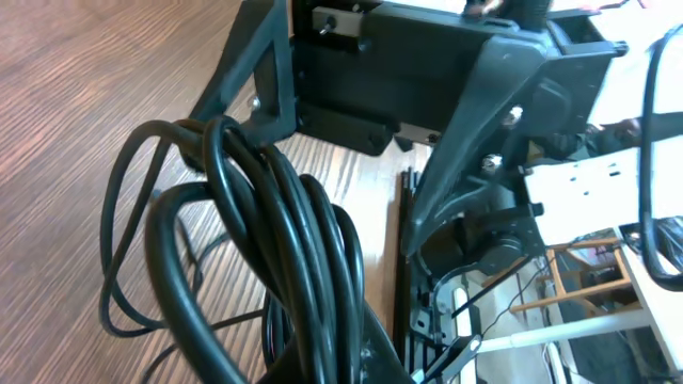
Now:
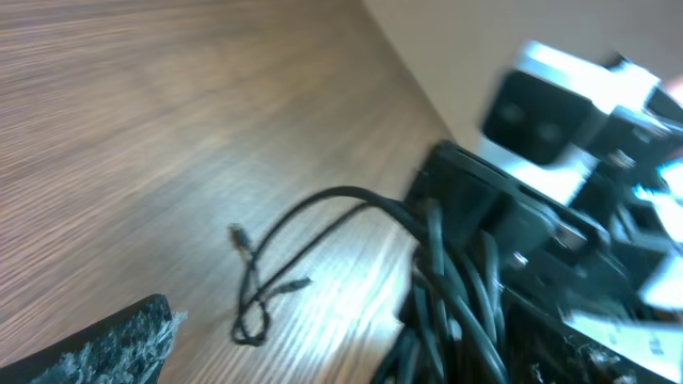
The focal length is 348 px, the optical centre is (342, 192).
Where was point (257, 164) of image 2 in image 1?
[156, 110]
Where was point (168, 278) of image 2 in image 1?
[78, 260]
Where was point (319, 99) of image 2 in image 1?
[215, 21]
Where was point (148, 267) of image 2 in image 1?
[47, 254]
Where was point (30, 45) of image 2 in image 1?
out of view
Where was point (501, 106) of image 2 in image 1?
out of view
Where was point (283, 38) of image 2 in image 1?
out of view
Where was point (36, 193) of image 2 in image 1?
out of view
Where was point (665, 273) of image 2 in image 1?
[608, 83]
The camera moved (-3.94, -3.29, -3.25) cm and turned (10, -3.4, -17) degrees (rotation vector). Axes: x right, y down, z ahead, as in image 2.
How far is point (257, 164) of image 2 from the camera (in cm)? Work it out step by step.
Same point in image 1: (156, 110)
Lens distortion: small
Without the rotation = (156, 110) rotated by (-10, 3.4, 17) degrees = (209, 128)
Shift in x = 209 − 257 = -48 px
Pixels from centre = 209 − 342 = -133 px
Depth = (focal length × move right − pixels from centre × move ahead) / shift = (348 × (-3.94) − (-133) × (-3.25)) / (-48) = (-1371.12 − 432.25) / (-48) = -1803.37 / (-48) = 37.6 cm
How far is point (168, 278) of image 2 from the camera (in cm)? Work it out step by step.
Same point in image 1: (78, 260)
Lens distortion: small
Without the rotation = (78, 260) rotated by (-10, 3.4, 17) degrees = (85, 242)
Shift in x = 85 − 168 = -83 px
Pixels from centre = 85 − 342 = -257 px
Depth = (focal length × move right − pixels from centre × move ahead) / shift = (348 × (-3.94) − (-257) × (-3.25)) / (-83) = (-1371.12 − 835.25) / (-83) = -2206.37 / (-83) = 26.6 cm
